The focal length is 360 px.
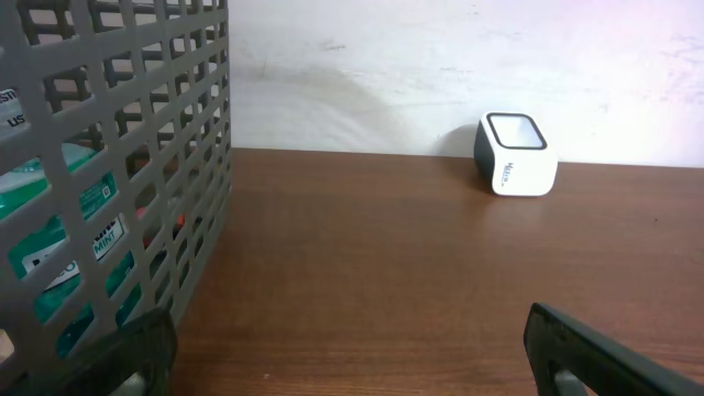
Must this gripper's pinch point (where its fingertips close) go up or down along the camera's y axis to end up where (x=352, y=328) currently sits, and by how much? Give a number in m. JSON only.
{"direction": "down", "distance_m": 0.077}

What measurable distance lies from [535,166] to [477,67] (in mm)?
184

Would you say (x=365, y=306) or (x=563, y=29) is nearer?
(x=365, y=306)

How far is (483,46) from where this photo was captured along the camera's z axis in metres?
0.544

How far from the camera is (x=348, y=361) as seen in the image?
278 mm

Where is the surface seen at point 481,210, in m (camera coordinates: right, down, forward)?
(0.171, 0.016, 0.479)

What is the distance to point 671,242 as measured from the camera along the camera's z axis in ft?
1.420

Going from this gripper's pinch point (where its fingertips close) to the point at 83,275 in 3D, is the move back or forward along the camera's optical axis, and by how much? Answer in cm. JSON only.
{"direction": "forward", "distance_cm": 6.1}

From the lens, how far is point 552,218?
46.9 centimetres

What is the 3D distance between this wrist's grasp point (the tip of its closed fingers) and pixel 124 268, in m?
0.166

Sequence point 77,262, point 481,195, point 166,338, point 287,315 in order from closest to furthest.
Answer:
point 166,338 < point 77,262 < point 287,315 < point 481,195

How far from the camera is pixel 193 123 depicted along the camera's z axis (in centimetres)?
27.5

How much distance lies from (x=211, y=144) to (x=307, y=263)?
0.151 meters

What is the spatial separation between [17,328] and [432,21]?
561mm

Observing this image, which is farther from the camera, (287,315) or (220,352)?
(287,315)

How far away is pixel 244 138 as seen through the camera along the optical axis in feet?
2.062

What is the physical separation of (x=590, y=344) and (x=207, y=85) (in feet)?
1.008

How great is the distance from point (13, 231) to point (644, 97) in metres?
0.770

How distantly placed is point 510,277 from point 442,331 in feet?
0.362

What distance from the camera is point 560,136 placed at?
618mm

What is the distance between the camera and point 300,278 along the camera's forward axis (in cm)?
35.5

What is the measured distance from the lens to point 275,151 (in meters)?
0.623

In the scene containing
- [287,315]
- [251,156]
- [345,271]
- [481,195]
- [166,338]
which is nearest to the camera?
[166,338]

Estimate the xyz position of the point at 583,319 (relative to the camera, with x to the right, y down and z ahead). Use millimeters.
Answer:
(209, 110, 322)

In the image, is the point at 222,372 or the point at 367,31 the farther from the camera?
the point at 367,31

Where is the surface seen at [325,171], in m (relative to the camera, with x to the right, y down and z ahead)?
(-0.045, -0.044, 0.563)

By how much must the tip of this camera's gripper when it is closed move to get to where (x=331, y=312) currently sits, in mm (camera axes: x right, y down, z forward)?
(-19, 68, 224)
